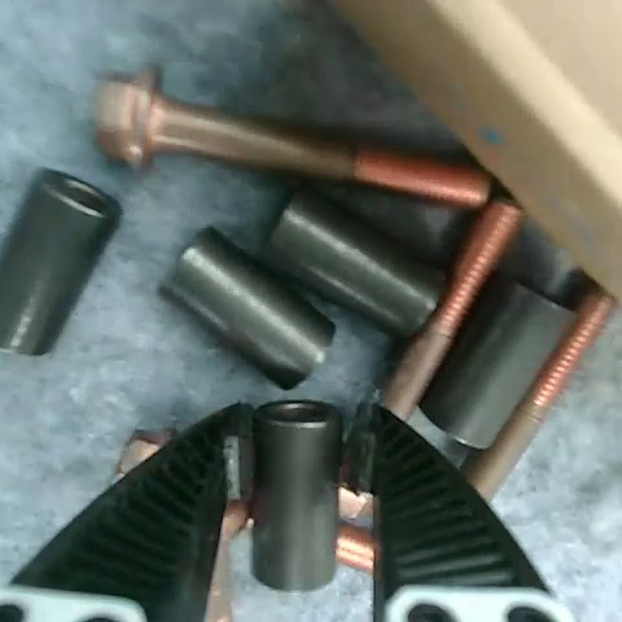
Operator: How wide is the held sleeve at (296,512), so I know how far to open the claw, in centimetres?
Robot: About 1.6 centimetres.
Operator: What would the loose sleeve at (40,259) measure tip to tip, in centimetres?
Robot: About 3.6 centimetres.
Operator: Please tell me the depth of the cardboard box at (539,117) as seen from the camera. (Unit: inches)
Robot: About 2.6 inches.
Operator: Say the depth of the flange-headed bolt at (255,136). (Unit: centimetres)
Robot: About 10.7 centimetres.
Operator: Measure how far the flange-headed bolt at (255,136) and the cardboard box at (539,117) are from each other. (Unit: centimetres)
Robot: About 5.4 centimetres.
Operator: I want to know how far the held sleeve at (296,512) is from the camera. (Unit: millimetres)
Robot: About 112 millimetres.
